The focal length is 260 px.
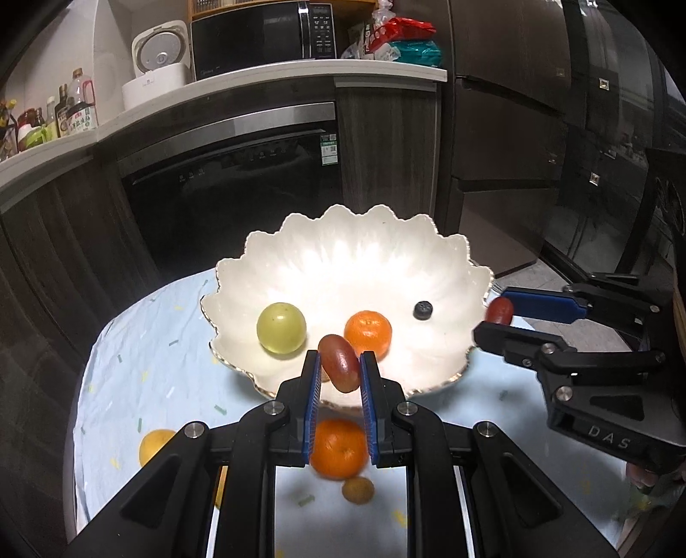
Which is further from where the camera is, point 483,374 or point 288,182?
point 288,182

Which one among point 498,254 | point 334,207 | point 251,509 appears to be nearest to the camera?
point 251,509

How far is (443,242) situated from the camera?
29.3 cm

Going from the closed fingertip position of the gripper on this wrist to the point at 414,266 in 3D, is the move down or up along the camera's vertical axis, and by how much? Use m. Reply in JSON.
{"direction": "up", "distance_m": 0.066}

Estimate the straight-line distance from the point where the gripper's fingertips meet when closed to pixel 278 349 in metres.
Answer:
0.12

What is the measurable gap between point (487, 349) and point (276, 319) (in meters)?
0.17

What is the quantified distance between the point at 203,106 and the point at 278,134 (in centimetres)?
20.7

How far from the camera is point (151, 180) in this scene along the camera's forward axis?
1.631ft

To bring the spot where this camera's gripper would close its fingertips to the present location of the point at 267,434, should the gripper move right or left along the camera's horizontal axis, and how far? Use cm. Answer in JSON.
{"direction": "left", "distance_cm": 2.1}

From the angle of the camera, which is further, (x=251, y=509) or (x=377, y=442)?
(x=377, y=442)

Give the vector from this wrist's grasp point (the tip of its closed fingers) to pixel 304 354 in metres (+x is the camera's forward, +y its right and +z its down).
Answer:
(0.118, -0.034, 0.027)

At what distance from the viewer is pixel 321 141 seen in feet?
1.97

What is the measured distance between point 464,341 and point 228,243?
0.67 metres

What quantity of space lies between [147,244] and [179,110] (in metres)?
0.38

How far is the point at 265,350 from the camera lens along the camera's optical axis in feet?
0.80

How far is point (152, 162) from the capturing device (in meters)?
0.47

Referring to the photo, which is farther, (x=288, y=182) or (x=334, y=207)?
(x=288, y=182)

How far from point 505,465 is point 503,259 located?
1147 mm

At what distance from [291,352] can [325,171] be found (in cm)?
56.1

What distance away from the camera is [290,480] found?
164mm

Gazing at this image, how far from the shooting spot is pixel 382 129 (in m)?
0.62

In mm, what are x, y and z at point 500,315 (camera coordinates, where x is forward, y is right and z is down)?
(131, 93, 14)

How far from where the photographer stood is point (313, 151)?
0.61 m

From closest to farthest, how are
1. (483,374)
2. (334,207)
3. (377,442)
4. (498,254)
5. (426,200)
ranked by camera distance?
(377,442) → (483,374) → (334,207) → (426,200) → (498,254)

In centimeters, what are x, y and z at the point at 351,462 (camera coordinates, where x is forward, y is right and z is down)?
(15.2, 0.8, 11.6)

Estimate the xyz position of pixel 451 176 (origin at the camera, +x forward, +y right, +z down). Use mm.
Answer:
(717, 349, -360)

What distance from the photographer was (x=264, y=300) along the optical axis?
0.30 meters
